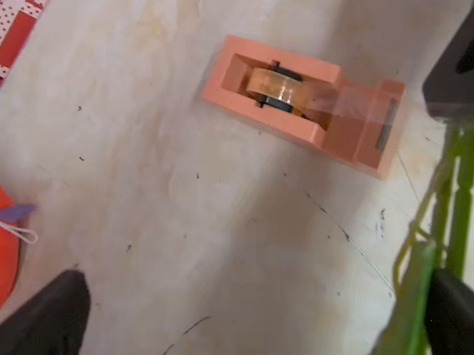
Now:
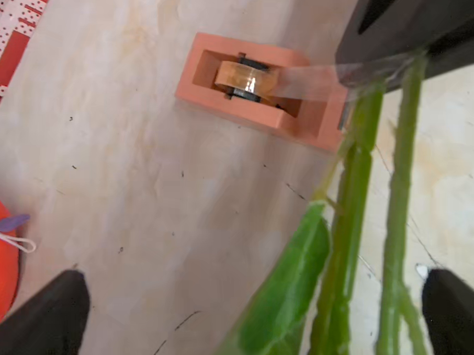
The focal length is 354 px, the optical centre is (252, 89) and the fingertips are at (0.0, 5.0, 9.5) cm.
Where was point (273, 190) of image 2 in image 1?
[293, 200]
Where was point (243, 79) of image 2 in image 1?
[277, 88]
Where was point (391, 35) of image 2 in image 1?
out of view
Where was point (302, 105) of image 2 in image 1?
[333, 119]
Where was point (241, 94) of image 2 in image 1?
[273, 103]
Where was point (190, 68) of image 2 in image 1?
[218, 71]
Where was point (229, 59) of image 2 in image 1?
[262, 66]
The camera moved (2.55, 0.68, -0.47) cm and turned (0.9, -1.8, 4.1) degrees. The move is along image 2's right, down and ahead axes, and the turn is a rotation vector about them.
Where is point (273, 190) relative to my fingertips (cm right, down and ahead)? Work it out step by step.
Same point in image 1: (293, 200)
Lens distortion: small
Corrected for the turn = (293, 200) rotated by (-0.9, 1.8, -4.1) degrees = (313, 203)
Shift in x = 313 - 273 = 40 px
Pixels from centre = 313 - 252 = 61 px
Depth = (focal length * move right - pixels from centre * move ahead) / shift = (354 * 2.55 - 61 * (-0.47)) / 40 = (902.7 - (-28.67)) / 40 = 931.37 / 40 = 23.3 cm
Right of the camera: about 1.4 cm
Down from the camera: about 6.2 cm
Offset = (right, down, depth) - fingertips = (1.4, 6.2, 23.3) - (0.0, 5.0, 9.5) = (1.4, 1.2, 13.8) cm
Between the fingers? no
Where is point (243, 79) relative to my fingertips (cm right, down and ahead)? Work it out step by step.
Same point in image 1: (277, 88)
Lens distortion: small
Corrected for the turn = (277, 88) rotated by (-0.9, 1.8, -4.1) degrees = (288, 91)
Shift in x = 288 - 243 = 45 px
Pixels from centre = 288 - 252 = 36 px
Depth = (focal length * move right - pixels from centre * move ahead) / shift = (354 * 2.55 - 36 * (-0.47)) / 45 = (902.7 - (-16.92)) / 45 = 919.62 / 45 = 20.4 cm
Right of the camera = (x - centre x) * depth / focal length = (243 - 252) * 20.4 / 354 = -0.5 cm
Down from the camera = (y - centre y) * depth / focal length = (79 - 89) * 20.4 / 354 = -0.6 cm
Offset = (right, down, depth) - fingertips = (-0.5, -0.6, 20.4) - (0.0, 5.0, 9.5) = (-0.5, -5.6, 10.9) cm
Between the fingers? no
